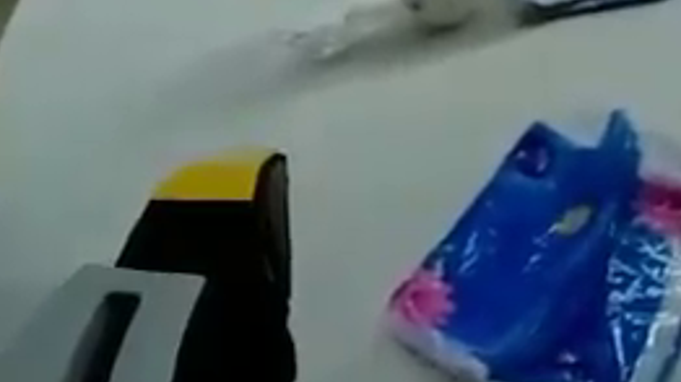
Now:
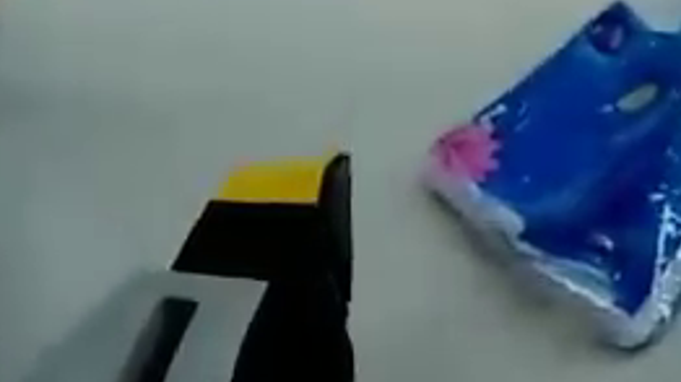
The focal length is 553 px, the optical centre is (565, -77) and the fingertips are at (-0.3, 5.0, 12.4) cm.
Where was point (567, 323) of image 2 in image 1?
out of view
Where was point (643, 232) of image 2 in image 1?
[603, 344]
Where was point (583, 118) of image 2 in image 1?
[524, 250]
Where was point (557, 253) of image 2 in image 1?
out of view
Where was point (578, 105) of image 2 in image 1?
[517, 236]
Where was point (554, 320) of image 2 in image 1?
out of view
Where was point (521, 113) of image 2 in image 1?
[467, 251]
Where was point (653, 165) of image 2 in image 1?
[600, 279]
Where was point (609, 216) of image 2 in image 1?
[568, 337]
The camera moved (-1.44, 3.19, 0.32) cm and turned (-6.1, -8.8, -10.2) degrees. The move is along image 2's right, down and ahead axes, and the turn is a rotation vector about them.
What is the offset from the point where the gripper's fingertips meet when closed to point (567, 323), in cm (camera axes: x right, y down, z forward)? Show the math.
Match in image 1: out of view, so can't triangulate
Depth ≈ 15.0 cm
Right of the camera ≈ 0.0 cm
Down from the camera ≈ 13.4 cm
Offset = (right, down, depth) - fingertips = (0.0, 13.4, 15.0) - (-0.3, 5.0, 12.4) = (0.3, 8.4, 2.6) cm
Is that point where the fingertips would close? no
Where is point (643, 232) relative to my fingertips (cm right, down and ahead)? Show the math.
Match in image 1: (603, 344)
Lens distortion: too large to triangulate
Depth ≈ 17.3 cm
Right of the camera ≈ 2.7 cm
Down from the camera ≈ 11.0 cm
Offset = (right, down, depth) - fingertips = (2.7, 11.0, 17.3) - (-0.3, 5.0, 12.4) = (3.0, 6.0, 4.9) cm
Is that point where the fingertips would close? no
